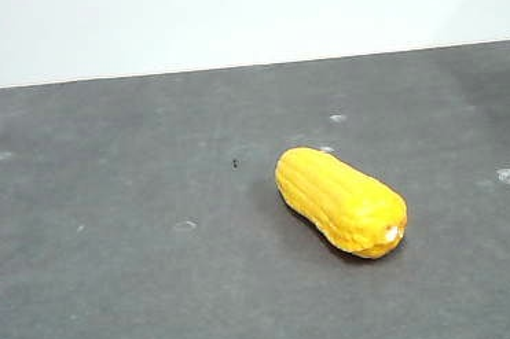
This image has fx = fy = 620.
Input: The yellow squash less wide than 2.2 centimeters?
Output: No.
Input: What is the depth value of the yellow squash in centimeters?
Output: 35.7 centimeters.
